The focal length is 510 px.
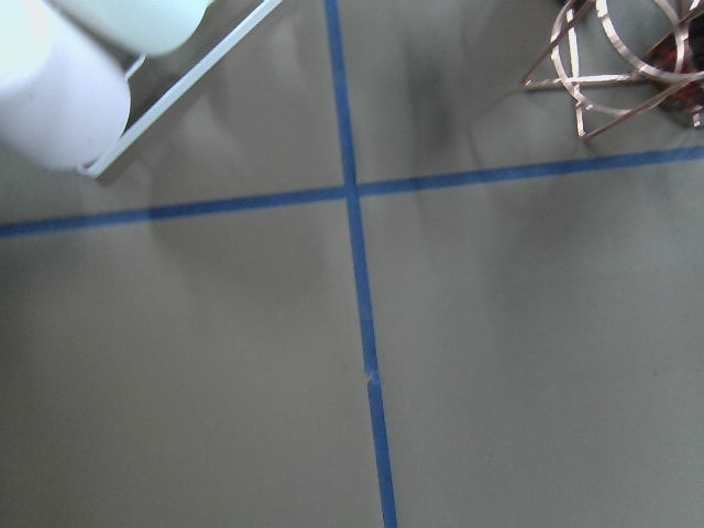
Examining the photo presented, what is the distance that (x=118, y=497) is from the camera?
1.191 feet

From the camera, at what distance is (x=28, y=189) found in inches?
14.47

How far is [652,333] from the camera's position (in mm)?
379

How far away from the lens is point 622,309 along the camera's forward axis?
378mm

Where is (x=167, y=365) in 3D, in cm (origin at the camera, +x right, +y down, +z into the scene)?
(-13.2, 7.1, 36.7)

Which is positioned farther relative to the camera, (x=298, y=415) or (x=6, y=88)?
(x=298, y=415)

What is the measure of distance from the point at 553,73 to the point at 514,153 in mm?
68

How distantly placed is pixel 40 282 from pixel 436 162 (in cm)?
29.9

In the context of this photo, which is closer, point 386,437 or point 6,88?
point 6,88

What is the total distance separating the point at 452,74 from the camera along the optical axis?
38.0 cm

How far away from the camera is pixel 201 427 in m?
0.366

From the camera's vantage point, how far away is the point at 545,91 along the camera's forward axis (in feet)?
1.252

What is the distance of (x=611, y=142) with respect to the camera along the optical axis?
0.382 metres

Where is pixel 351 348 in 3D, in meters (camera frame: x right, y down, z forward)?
(-0.001, 0.059, 0.371)

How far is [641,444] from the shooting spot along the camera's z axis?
376 millimetres

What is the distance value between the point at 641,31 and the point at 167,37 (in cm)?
34.1

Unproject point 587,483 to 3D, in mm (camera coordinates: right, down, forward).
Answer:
(172, 159, 374)

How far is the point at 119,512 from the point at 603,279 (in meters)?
0.388

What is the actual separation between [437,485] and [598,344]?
15.7cm

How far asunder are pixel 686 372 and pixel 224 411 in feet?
1.118

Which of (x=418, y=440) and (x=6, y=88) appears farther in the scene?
(x=418, y=440)
